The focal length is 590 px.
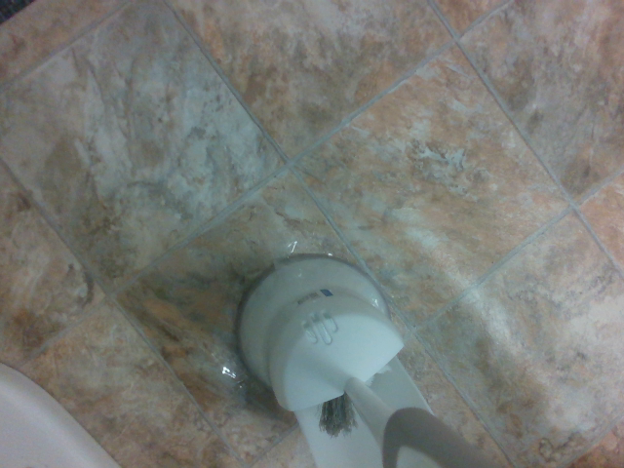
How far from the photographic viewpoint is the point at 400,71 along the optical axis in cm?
55.3

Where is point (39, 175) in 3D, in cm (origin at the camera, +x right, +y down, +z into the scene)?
(-23.8, -4.6, 51.9)

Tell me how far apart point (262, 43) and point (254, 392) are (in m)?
0.319

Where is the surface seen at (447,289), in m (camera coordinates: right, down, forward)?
(0.128, 0.058, 0.565)

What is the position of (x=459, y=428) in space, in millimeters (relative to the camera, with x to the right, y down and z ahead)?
(141, 193, 573)

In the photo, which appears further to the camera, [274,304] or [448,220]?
[448,220]

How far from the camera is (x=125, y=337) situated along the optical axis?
0.532m

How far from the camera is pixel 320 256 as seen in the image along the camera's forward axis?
1.801 ft

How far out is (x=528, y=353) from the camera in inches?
22.70

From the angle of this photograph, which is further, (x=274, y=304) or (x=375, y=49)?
(x=375, y=49)

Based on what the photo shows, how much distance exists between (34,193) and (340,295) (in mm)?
287

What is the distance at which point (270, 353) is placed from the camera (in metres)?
0.425

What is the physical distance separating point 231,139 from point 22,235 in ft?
0.651

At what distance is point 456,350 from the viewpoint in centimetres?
56.9

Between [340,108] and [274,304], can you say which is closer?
[274,304]

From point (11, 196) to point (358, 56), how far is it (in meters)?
0.331

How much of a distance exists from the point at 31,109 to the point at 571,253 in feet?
1.689

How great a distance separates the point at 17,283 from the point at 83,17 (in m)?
0.238

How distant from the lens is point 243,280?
0.543m

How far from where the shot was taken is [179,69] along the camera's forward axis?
0.530 m

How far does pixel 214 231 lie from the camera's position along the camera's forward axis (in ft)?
1.768
